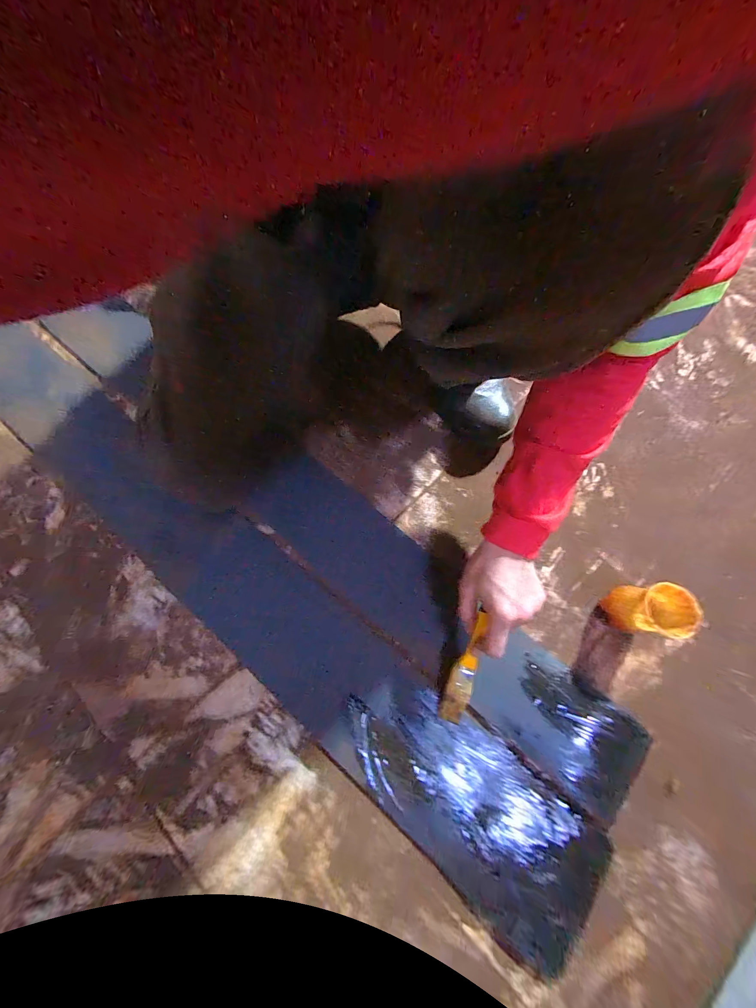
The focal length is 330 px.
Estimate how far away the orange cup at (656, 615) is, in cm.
40.5
